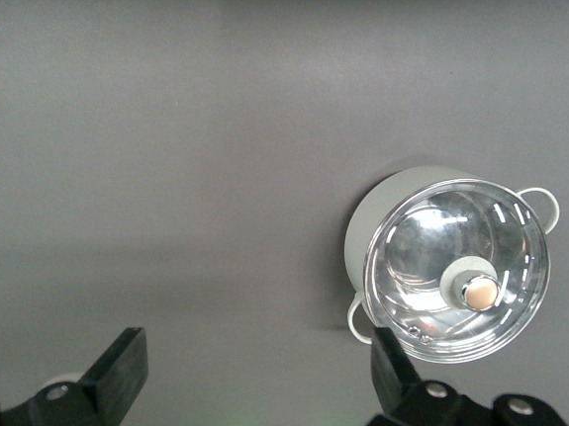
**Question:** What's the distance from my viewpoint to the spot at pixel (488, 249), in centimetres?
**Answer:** 57.1 cm

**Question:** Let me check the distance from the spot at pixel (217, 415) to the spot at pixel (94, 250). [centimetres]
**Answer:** 35.2 cm

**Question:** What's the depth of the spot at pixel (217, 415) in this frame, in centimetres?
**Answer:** 66.5 cm

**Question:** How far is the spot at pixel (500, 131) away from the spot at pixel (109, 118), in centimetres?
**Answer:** 58.3 cm

